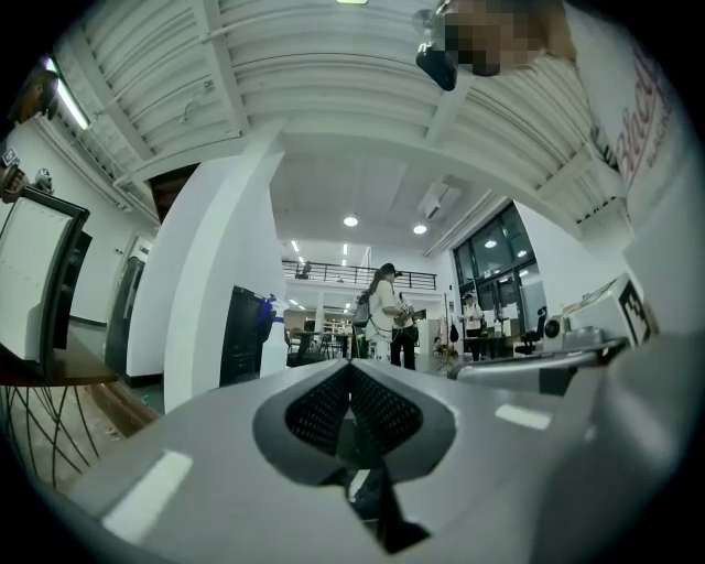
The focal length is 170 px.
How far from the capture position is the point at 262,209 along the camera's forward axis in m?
2.423

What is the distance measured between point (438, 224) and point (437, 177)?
206.7cm

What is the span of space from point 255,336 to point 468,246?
22.326ft

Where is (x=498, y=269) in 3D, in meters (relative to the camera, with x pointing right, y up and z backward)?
(4.394, 0.362, -4.061)

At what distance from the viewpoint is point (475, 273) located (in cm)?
501.5

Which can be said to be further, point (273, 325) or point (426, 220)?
point (426, 220)

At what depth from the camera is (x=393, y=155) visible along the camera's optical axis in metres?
1.283

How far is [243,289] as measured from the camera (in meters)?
1.135

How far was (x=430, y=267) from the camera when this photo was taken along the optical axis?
22.397 feet

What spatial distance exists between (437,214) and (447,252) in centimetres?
171.6

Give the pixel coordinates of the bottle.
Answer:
(271, 338)

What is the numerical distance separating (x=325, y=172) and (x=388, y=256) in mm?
3948

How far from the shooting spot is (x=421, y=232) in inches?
236.06

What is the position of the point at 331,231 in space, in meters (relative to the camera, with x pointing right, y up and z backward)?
(-0.842, 1.943, -6.333)

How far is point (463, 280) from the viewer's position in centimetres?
565.5

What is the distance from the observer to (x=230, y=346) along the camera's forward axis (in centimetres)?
100.6

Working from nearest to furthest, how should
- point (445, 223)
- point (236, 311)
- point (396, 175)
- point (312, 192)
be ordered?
point (236, 311)
point (396, 175)
point (312, 192)
point (445, 223)

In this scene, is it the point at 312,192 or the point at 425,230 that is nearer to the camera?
the point at 312,192
